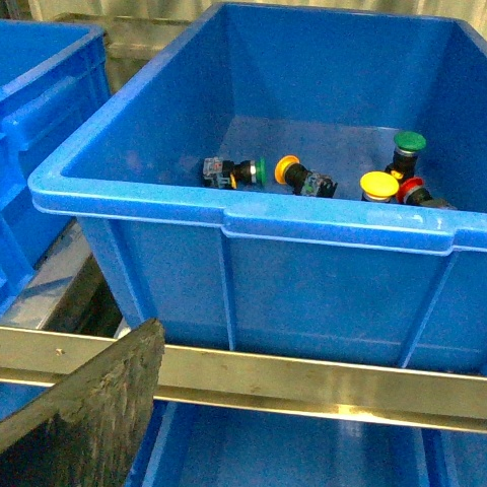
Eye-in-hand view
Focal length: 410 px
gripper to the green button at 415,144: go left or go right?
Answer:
Right.
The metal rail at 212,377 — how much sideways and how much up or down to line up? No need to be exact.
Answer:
Left by 7 centimetres, down by 18 centimetres.
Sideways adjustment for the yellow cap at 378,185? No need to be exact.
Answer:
Right by 9 centimetres.
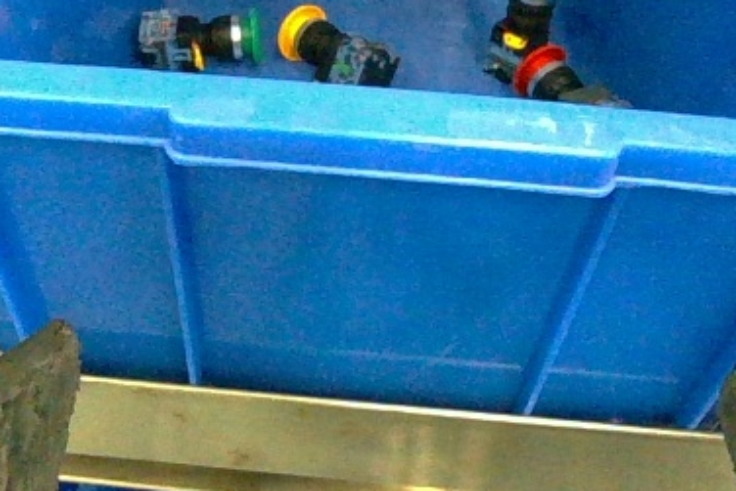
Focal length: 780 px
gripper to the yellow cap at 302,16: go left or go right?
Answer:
Left.
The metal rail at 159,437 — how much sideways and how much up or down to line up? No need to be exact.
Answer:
Left by 8 centimetres, down by 18 centimetres.
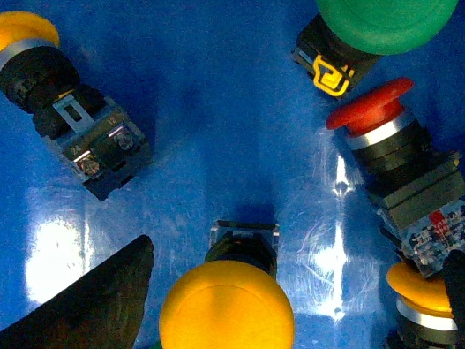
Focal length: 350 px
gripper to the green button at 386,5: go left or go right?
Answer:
Right.
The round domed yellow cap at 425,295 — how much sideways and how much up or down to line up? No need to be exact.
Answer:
Right by 5 centimetres, down by 4 centimetres.
